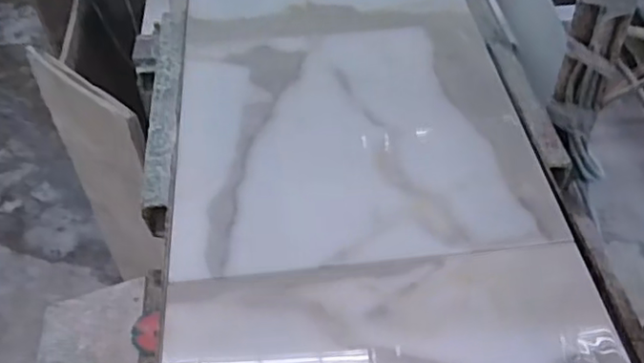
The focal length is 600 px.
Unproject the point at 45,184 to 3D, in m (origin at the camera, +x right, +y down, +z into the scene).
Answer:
(-0.841, 0.020, 1.872)

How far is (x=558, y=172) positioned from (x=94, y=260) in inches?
51.40

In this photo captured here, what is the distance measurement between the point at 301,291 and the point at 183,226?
0.17 metres

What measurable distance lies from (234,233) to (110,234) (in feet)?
2.62

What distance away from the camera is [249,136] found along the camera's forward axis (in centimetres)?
82.0

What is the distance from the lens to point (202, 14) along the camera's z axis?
3.424 ft

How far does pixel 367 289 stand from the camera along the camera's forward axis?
63.7cm

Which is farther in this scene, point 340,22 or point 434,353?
point 340,22

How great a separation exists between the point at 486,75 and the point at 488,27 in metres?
0.14

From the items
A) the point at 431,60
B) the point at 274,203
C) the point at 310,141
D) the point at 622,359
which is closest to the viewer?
the point at 622,359

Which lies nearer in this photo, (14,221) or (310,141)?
(310,141)

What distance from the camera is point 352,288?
0.64 metres

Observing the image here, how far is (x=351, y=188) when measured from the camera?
2.439 feet

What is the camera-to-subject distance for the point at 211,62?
3.091 feet

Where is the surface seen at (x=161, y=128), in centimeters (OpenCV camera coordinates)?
(-22.2, -6.9, 86.1)

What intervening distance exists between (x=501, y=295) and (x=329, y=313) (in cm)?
18.2

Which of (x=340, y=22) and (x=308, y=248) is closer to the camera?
(x=308, y=248)

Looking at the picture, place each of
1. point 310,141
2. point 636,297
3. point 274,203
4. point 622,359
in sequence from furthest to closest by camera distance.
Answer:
point 636,297 → point 310,141 → point 274,203 → point 622,359

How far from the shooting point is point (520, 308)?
61.1 cm

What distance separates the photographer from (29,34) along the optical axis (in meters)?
2.30

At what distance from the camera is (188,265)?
0.67 meters

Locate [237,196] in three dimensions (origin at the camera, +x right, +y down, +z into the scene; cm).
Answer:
(-10.3, 2.1, 74.1)

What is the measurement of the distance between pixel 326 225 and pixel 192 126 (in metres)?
0.26
